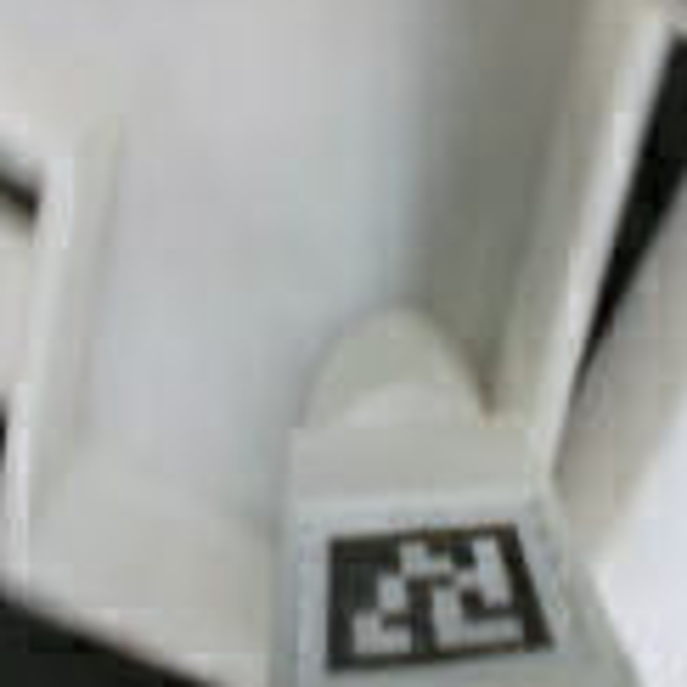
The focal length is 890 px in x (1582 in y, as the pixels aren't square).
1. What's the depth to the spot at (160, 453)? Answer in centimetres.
14.7
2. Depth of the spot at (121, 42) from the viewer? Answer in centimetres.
13.7
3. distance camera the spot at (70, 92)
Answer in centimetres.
13.2
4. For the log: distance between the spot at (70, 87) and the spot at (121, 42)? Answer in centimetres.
0.9
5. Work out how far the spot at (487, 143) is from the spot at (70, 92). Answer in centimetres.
6.2
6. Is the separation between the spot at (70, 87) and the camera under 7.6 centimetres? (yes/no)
no
